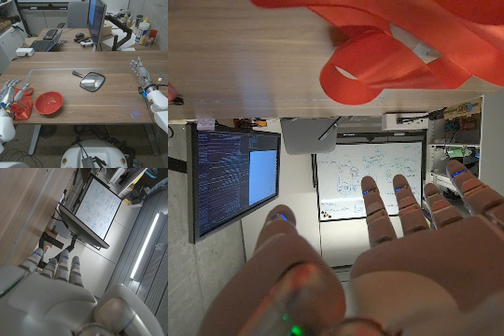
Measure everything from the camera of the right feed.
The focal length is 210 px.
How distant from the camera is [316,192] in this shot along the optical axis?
2.504m

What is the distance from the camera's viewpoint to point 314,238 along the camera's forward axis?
258.8 centimetres

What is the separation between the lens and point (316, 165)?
2.223 metres

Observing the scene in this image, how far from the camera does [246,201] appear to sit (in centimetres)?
104.9

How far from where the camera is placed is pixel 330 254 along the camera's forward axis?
102.46 inches

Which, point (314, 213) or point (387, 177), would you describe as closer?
point (387, 177)

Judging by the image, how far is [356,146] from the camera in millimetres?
2191

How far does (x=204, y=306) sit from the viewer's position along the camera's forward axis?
188.5cm

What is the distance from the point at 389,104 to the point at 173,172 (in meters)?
1.724

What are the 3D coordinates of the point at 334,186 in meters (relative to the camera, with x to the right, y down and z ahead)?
(0.000, 0.193, 2.260)

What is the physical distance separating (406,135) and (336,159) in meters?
0.789

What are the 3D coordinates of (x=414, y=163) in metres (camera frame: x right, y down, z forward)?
(0.873, -0.043, 2.195)

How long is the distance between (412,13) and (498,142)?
167.9cm

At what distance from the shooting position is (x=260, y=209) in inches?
100.89

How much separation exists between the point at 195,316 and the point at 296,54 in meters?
2.215

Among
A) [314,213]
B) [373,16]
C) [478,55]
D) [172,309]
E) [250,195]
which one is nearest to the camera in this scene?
[373,16]

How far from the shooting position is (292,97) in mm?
413

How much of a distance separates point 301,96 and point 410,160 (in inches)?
78.56

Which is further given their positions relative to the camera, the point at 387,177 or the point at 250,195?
the point at 387,177

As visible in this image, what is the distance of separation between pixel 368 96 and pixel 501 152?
5.494 ft

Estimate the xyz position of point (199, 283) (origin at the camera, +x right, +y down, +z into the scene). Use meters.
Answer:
(-1.086, 0.866, 1.843)

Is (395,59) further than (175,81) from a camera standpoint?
No

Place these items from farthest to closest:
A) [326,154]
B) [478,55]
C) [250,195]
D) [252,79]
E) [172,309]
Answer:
1. [326,154]
2. [172,309]
3. [250,195]
4. [252,79]
5. [478,55]
